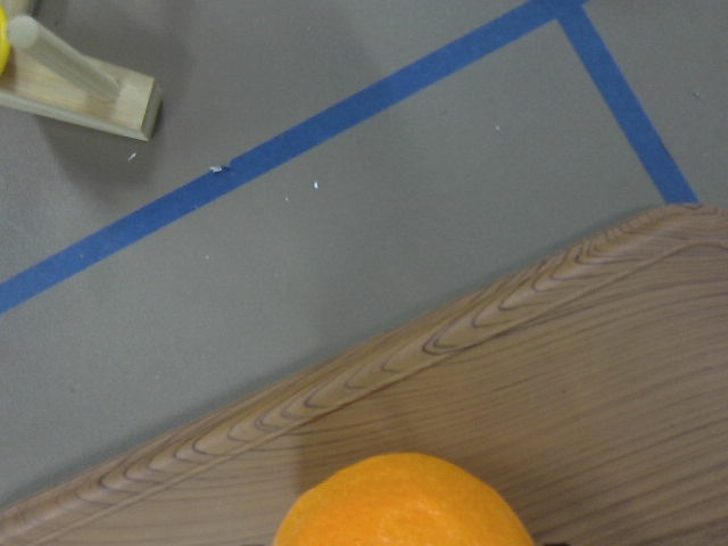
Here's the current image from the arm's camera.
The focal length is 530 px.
The range from the camera to the spot at 562,120 is 18.6 cm.
The direct distance between the spot at 562,120 and the spot at 712,84 works out to 5.4 cm.
The distance between the lens and the spot at 712,84 is 18.5 cm.
The spot at 661,73 sits 18.6 cm from the camera.
Looking through the camera, the spot at 464,171 is about 18.7 cm away.
The spot at 389,306 is at a depth of 18.5 cm.
The vector from the spot at 389,306 to the spot at 661,73 has a length of 12.7 cm.
